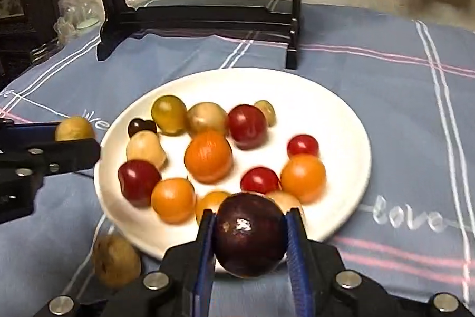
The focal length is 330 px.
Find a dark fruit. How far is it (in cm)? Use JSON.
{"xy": [250, 227], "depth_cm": 10.3}
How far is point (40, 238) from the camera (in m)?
0.25
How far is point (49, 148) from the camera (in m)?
0.15
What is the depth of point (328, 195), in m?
0.27
